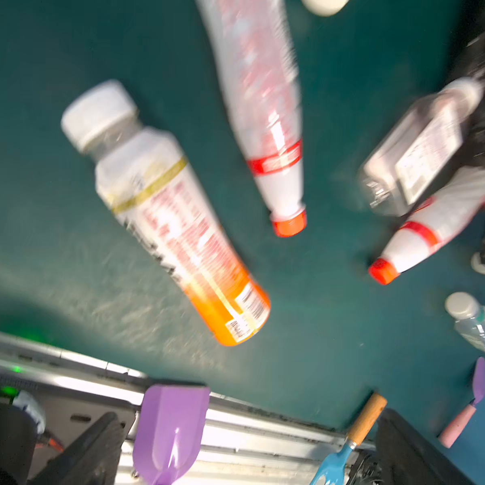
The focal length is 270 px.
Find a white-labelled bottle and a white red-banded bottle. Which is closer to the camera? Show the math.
White-labelled bottle: pixel (423, 140), depth ≈ 28.4 cm
White red-banded bottle: pixel (245, 26), depth ≈ 16.7 cm
Depths: 16.7 < 28.4
Closer to the camera: white red-banded bottle
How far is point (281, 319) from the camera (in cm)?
31.7
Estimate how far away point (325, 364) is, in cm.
37.5
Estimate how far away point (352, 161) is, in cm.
30.4
